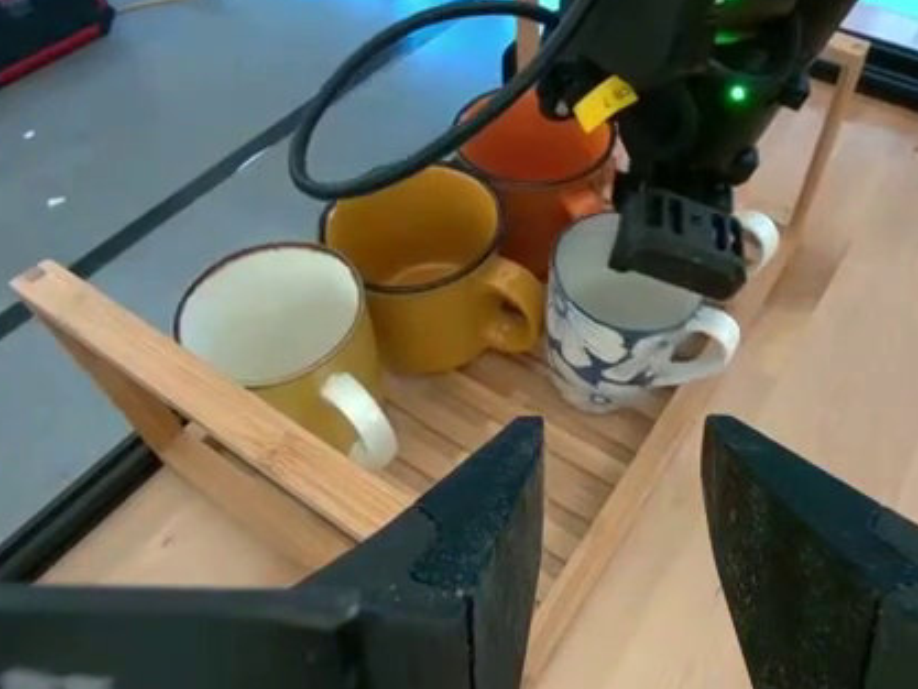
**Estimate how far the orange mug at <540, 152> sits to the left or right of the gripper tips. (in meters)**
Left: 0.022 m

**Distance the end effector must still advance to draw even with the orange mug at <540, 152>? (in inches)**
Around 17.3 in

